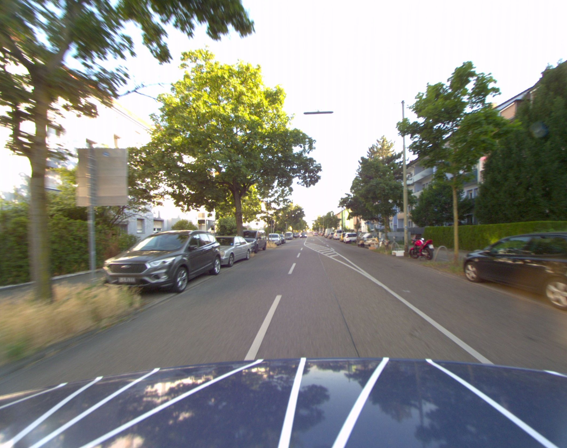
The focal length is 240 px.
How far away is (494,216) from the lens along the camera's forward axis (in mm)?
13592

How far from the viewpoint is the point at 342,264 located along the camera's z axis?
11556 mm

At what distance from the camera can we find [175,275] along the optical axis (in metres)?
6.53

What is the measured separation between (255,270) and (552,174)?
587 inches

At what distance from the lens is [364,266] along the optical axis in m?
10.8

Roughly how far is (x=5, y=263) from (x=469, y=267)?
13.9m

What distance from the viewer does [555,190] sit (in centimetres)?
1104

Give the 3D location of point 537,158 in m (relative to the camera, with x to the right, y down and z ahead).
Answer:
(12.77, -3.27, 11.39)

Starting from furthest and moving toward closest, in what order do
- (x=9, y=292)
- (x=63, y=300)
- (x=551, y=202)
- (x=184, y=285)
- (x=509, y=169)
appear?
1. (x=509, y=169)
2. (x=551, y=202)
3. (x=9, y=292)
4. (x=184, y=285)
5. (x=63, y=300)

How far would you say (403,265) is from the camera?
11108 mm

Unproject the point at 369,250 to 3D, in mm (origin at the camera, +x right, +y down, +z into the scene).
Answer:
(7163, 2226, 19495)

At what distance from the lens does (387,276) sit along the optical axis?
8.48 m

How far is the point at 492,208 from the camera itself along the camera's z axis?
13638 millimetres

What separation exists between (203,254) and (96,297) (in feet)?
12.0

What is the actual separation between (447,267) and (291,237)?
43.9 meters

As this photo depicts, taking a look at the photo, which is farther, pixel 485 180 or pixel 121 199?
pixel 485 180

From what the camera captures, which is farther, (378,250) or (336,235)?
(336,235)

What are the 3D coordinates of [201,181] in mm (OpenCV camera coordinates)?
(-3974, -2045, 12602)

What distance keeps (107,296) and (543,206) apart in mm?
17620

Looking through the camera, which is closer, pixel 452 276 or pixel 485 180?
pixel 452 276

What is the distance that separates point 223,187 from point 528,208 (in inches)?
710

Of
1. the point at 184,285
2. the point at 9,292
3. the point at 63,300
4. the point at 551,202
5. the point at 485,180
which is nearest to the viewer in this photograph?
the point at 63,300

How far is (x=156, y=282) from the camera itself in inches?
241
